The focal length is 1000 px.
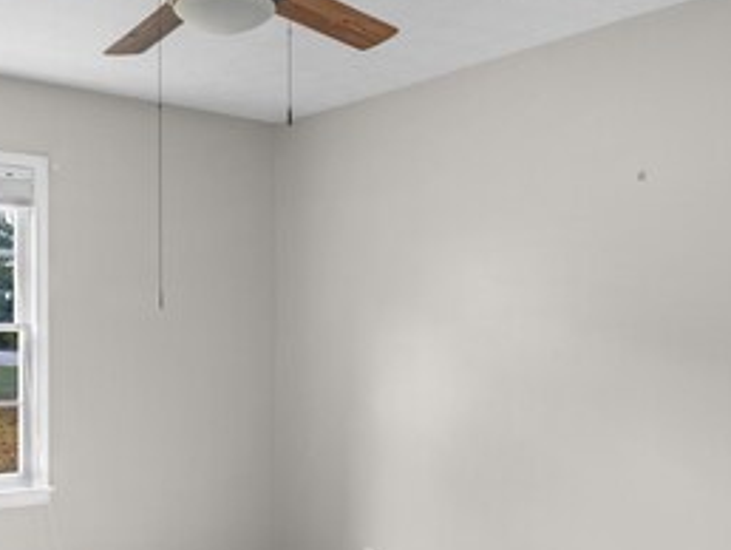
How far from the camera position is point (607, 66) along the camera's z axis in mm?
3780

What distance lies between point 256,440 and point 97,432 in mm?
888

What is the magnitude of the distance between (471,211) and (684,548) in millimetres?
1633

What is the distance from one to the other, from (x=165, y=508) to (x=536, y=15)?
283cm

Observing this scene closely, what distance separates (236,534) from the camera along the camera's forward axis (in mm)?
5035

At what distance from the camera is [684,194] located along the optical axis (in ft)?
11.5

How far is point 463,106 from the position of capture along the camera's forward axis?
171 inches

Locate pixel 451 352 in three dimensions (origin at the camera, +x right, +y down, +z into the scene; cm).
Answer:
(37, 34, 432)

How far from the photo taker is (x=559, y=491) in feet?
12.5

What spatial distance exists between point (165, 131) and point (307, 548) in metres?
2.19

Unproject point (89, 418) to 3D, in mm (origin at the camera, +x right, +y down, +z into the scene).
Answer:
(-1276, 666, 4571)

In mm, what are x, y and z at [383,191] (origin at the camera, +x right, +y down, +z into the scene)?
(85, -378, 4699)

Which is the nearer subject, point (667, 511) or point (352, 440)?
point (667, 511)

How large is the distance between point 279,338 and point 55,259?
126 centimetres

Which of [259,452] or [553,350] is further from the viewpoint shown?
[259,452]

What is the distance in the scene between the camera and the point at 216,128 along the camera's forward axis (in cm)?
514

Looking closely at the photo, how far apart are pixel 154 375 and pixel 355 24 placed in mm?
2522

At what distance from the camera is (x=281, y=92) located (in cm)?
467

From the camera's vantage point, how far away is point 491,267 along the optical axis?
416 centimetres

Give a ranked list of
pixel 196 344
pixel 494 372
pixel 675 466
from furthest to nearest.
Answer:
1. pixel 196 344
2. pixel 494 372
3. pixel 675 466

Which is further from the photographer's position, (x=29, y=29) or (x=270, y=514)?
(x=270, y=514)

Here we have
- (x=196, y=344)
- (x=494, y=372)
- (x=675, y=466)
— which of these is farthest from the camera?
(x=196, y=344)

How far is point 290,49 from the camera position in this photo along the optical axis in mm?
4011
